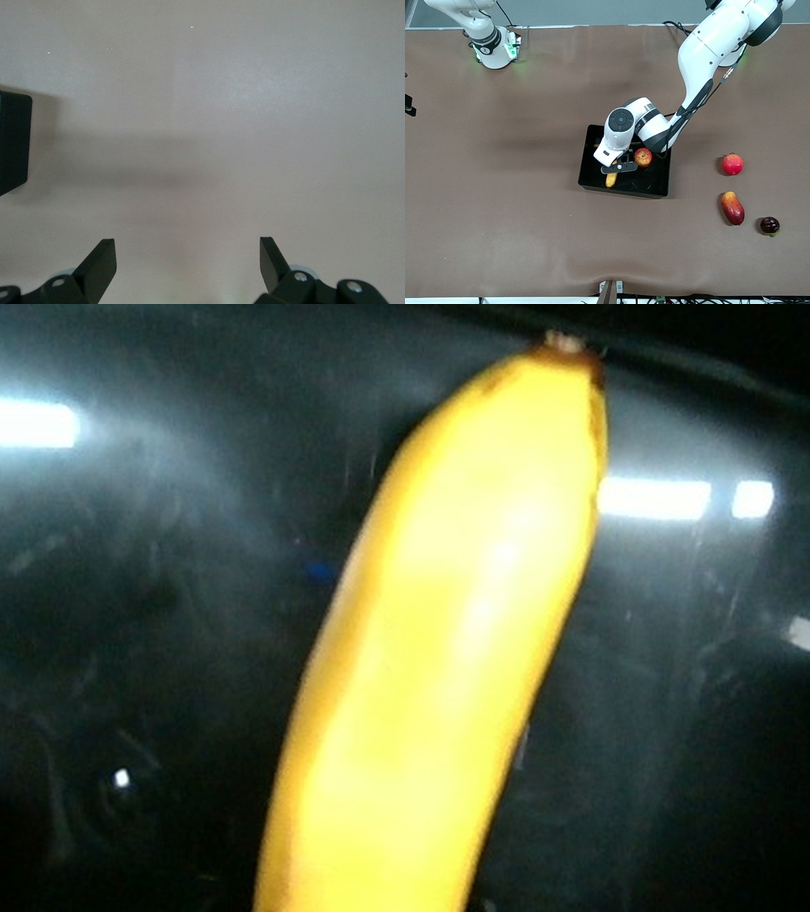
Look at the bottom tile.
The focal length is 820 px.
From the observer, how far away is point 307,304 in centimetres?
15.4

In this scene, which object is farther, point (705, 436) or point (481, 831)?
point (705, 436)

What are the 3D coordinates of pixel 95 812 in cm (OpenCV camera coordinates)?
(-6.1, 4.0, 15.8)

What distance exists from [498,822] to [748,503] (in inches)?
3.15

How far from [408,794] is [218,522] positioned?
0.066 m

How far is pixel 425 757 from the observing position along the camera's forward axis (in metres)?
0.123

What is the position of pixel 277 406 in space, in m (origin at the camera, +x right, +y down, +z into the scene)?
(-0.024, -0.037, 0.155)

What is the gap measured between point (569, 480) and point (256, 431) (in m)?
0.063

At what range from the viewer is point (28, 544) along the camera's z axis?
0.505 ft

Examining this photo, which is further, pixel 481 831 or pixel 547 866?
pixel 547 866

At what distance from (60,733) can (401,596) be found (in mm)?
80

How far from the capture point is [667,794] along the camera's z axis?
6.52 inches

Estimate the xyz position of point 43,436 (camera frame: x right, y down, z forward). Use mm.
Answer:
(-67, -32, 153)

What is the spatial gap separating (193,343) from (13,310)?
1.28 inches

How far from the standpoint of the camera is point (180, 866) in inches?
6.31

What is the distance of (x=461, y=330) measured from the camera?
0.156 m

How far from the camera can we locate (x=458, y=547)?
12.0 centimetres

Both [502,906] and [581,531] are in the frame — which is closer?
[581,531]

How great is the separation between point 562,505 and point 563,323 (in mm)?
53

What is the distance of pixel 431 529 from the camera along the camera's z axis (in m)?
0.120

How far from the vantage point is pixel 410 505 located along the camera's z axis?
0.402 ft
